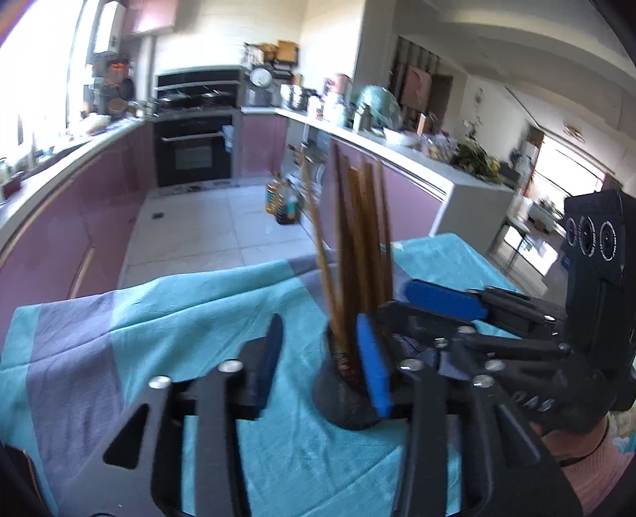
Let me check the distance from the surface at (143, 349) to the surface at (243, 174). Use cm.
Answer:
Approximately 225.9cm
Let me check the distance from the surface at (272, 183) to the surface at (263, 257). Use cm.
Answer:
Approximately 65.3cm
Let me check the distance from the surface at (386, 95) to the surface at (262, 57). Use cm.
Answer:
Approximately 147.8cm
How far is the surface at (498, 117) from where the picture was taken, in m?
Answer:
Approximately 3.358m
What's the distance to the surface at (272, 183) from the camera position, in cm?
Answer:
Approximately 180.7cm
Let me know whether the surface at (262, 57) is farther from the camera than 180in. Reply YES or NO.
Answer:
NO
